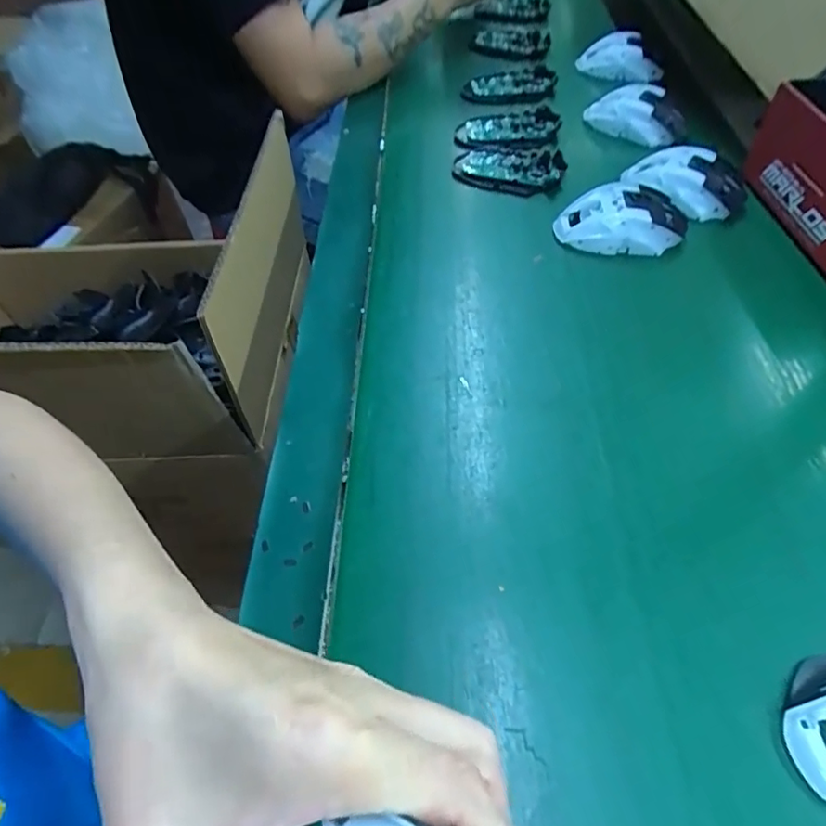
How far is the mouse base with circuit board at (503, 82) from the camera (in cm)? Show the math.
Edges: (462, 98), (557, 79)
True span ~ 12.0 cm
Span in the image = sqrt((557 - 462)**2 + (98 - 79)**2) = 97 px
Focal length ~ 550 px
Distance from the camera = focal length * true span / span in the image = 550 * 12.0 / 97 = 68.0 cm
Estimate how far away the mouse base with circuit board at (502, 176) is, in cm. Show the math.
Edges: (451, 172), (565, 171)
True span ~ 12.0 cm
Span in the image = sqrt((565 - 451)**2 + (172 - 171)**2) = 114 px
Distance from the camera = focal length * true span / span in the image = 550 * 12.0 / 114 = 57.9 cm
